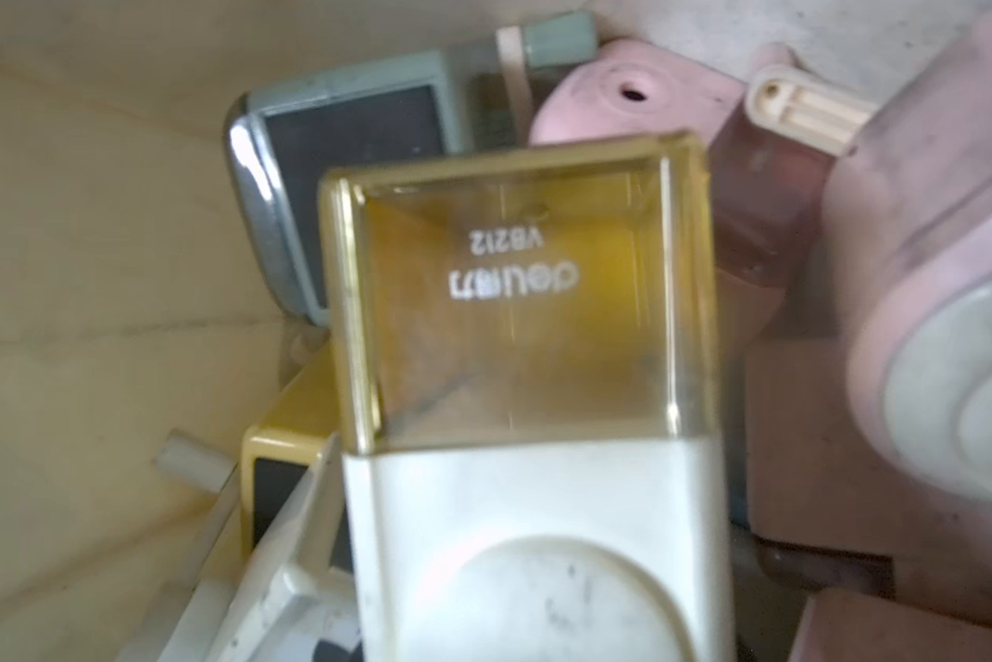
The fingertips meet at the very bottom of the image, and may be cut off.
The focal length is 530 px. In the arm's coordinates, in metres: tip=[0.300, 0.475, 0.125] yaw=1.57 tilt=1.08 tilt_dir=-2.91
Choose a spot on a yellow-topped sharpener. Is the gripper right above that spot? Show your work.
Yellow-topped sharpener: pixel (527, 429)
Spot straight below the gripper: (545, 628)
Error right in the picture ≈ 0.018 m, ignoring height (the point only appears left of the landing spot because of the viewpoint)
Error up in the picture ≈ 0.015 m
Picture right, in the arm's axes = (cos(yaw), sin(yaw)) = (cos(1.57), sin(1.57)) = (0.001, 1.000)
Picture up, in the arm's axes = (-sin(yaw), cos(yaw)) = (-1.000, 0.001)
Move = error right × picture right + error up × picture up = 0.018 × (0.001, 1.000) + 0.015 × (-1.000, 0.001) = (-0.015, 0.018) m
New position = tip + move = (0.300, 0.475) + (-0.015, 0.018) = (0.285, 0.493) m
Distance to move = √((-0.015)² + 0.018²) = 0.023 m
Lined up (within 0.02 m)? 0.023 ≥ 0.02, so no
